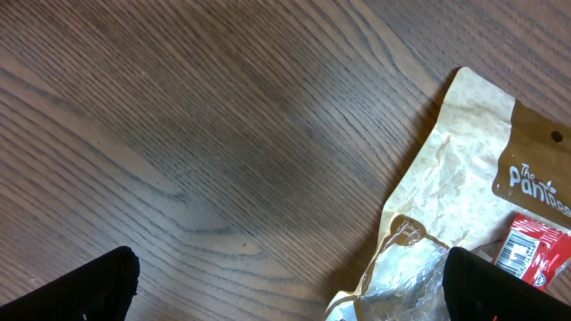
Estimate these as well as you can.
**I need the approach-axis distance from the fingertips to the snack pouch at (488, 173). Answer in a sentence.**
The along-axis distance from the fingertips to the snack pouch at (488, 173) works out to 7.8 cm.

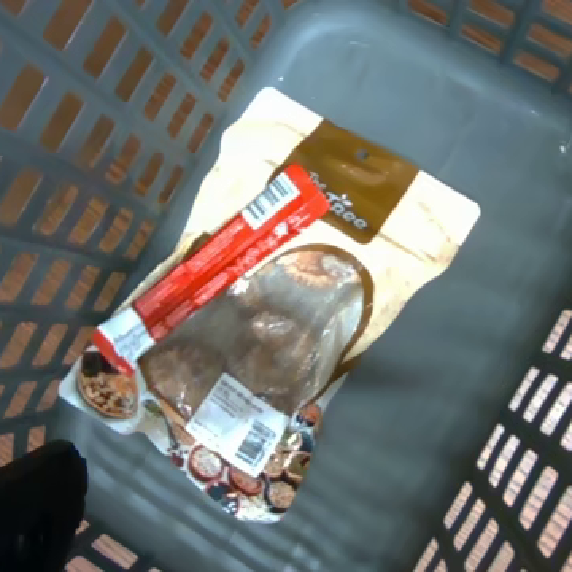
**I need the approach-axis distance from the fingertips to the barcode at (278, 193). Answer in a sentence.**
The along-axis distance from the fingertips to the barcode at (278, 193) works out to 21.3 cm.

